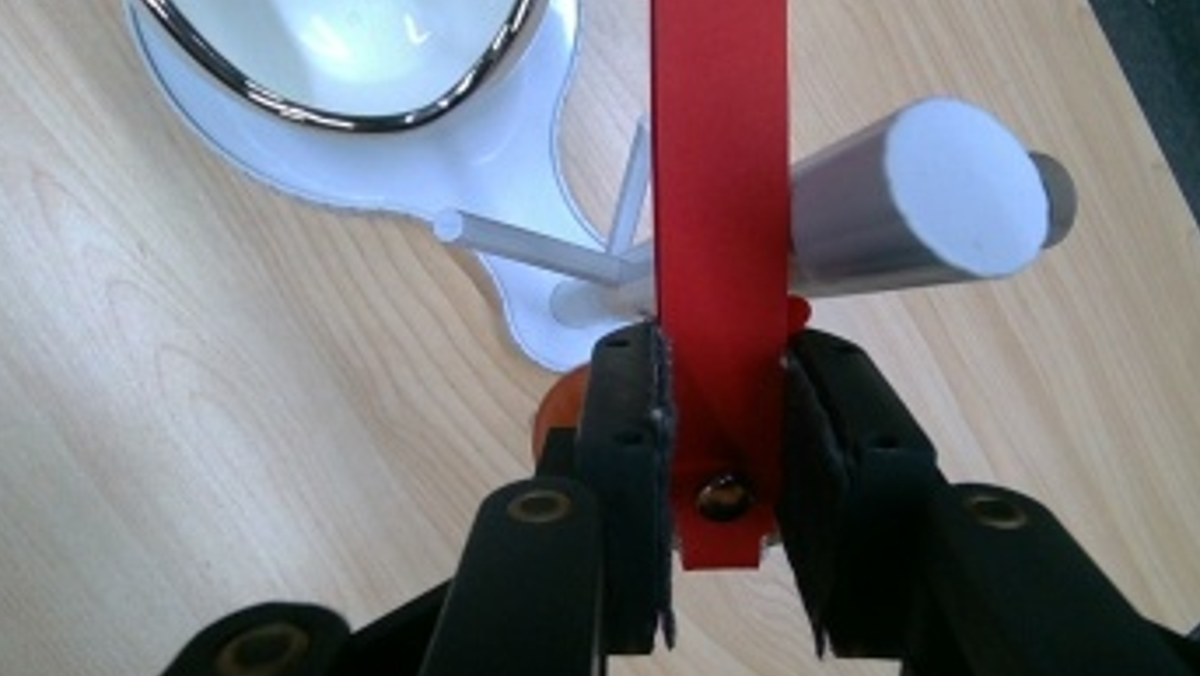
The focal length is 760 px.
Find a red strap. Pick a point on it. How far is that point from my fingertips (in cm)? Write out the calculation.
Where the fingertips would meet: at (720, 408), depth ≈ 11.2 cm
Red strap: at (718, 68), depth ≈ 8.8 cm
Ahead = object depth - fingertip depth = 8.8 - 11.2 = -2.4 cm
Right of the fingertips ≈ -0.2 cm
Down from the fingertips ≈ -4.1 cm
Straight-line distance = √(ahead² + right² + down²) = √((-2.4)² + (-0.2)² + (-4.1)²) = 4.8 cm
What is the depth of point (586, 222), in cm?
32.7
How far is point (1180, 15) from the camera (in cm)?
121.8
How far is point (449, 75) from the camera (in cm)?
29.7
